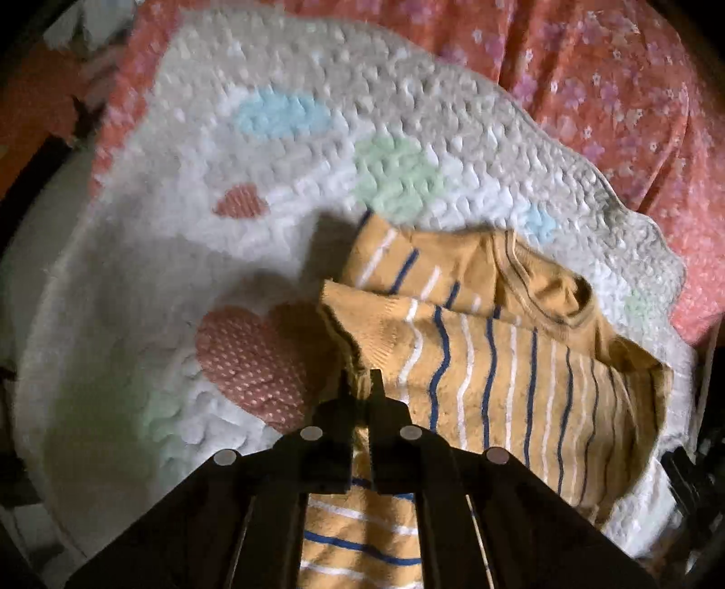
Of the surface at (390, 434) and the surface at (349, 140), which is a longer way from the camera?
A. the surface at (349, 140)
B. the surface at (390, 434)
A. the surface at (349, 140)
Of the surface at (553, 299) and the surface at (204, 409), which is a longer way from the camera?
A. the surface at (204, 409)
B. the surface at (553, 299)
B. the surface at (553, 299)
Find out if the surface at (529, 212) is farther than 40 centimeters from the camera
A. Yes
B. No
B. No
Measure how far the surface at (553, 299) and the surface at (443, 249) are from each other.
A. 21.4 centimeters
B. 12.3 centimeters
B. 12.3 centimeters
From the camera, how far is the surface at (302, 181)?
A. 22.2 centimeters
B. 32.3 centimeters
A. 22.2 centimeters
